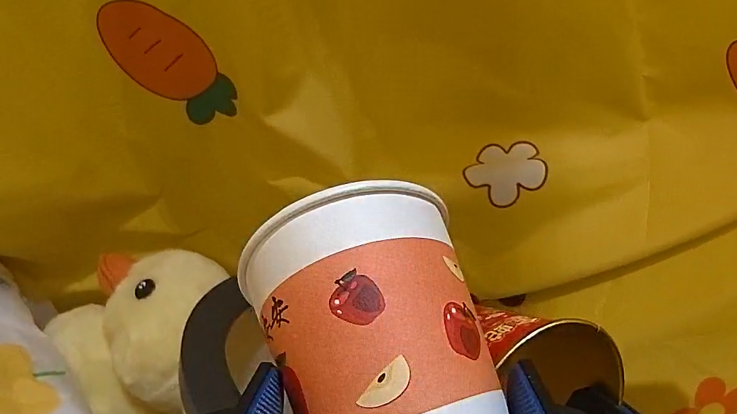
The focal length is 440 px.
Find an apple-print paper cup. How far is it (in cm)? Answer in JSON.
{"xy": [379, 359], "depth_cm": 9.8}
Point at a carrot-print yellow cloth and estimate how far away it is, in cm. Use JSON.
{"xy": [402, 17], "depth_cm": 30.8}
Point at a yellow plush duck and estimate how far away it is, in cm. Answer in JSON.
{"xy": [146, 315], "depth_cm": 28.6}
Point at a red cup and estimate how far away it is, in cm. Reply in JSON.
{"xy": [555, 351], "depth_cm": 16.5}
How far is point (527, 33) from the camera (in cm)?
28.7
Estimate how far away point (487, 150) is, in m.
0.356
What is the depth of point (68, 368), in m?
0.255
